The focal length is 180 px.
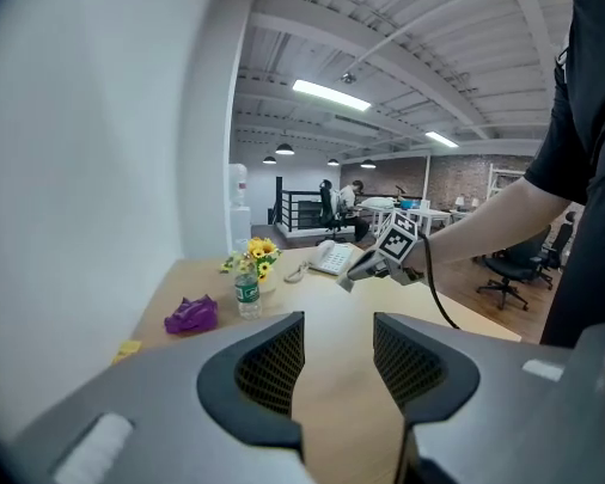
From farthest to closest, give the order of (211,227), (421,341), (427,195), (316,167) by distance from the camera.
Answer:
(316,167) > (427,195) > (211,227) > (421,341)

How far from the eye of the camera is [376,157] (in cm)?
517.7

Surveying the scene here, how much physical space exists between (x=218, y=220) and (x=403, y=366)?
4.182ft

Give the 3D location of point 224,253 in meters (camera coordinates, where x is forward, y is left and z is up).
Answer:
(1.257, 0.551, -0.086)

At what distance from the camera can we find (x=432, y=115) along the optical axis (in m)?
2.71

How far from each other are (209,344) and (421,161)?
581.7cm

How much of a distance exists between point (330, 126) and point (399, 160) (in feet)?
8.06

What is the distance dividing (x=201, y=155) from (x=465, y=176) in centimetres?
532.0

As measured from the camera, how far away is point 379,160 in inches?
205.15

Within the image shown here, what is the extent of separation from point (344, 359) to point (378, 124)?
15.231ft

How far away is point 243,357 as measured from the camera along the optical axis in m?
0.07

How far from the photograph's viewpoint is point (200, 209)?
1110 millimetres

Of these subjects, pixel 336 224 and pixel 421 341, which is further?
pixel 336 224

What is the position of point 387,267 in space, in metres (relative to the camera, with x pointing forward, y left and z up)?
(0.358, -0.182, -0.056)

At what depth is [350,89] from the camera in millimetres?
2553

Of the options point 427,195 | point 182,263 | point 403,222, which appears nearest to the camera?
point 403,222

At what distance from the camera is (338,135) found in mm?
4799

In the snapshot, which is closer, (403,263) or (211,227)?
(403,263)

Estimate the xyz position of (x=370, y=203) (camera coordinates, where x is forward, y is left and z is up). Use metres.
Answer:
(3.469, -1.375, 0.789)

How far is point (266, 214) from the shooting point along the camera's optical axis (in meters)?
5.80

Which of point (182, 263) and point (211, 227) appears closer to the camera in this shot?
point (182, 263)

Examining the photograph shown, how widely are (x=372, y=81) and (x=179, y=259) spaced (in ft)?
11.45

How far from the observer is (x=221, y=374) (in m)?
0.06
